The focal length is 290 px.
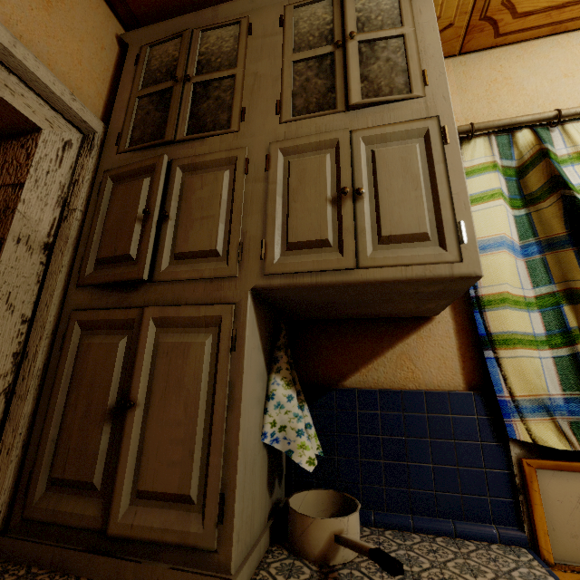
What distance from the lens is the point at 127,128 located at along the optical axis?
119 cm

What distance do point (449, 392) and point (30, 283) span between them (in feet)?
4.94

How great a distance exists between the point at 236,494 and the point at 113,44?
1905 millimetres

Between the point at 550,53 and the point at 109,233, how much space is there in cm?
215

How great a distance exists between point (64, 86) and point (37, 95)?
10cm

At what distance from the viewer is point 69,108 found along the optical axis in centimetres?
109

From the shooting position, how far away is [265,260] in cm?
86

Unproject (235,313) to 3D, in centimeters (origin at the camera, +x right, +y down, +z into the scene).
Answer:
(-16, 7, 84)

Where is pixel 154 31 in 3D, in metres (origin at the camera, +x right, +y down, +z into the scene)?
(-0.62, -1.19, 1.33)

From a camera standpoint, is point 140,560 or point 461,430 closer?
point 140,560

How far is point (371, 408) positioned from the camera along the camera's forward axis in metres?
1.12

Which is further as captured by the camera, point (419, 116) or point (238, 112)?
point (238, 112)

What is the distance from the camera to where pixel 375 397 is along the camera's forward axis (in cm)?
112

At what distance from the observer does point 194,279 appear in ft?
2.97

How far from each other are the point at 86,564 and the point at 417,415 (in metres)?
1.06

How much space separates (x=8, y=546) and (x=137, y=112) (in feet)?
4.94

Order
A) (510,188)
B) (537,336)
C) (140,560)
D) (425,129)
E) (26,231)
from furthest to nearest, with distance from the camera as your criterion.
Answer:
(510,188)
(537,336)
(26,231)
(425,129)
(140,560)

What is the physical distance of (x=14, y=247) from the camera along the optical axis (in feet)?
3.02

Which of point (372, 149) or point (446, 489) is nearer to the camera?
point (372, 149)

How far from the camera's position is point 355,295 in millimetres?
898

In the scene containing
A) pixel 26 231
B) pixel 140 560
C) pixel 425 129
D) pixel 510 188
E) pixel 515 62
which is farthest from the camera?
pixel 515 62

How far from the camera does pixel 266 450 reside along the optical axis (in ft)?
3.05

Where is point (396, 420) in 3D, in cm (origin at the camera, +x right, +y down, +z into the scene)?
(40, 49, 108)
